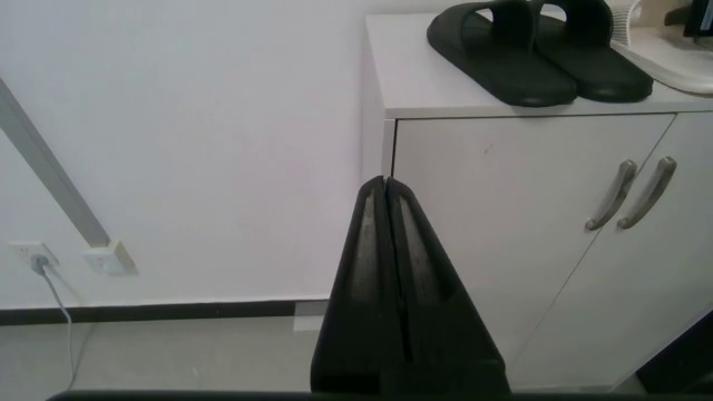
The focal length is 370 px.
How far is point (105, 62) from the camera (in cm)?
52.0
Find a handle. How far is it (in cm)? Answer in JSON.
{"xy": [666, 166], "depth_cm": 33.2}
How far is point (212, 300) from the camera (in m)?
0.884
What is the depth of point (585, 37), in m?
0.360
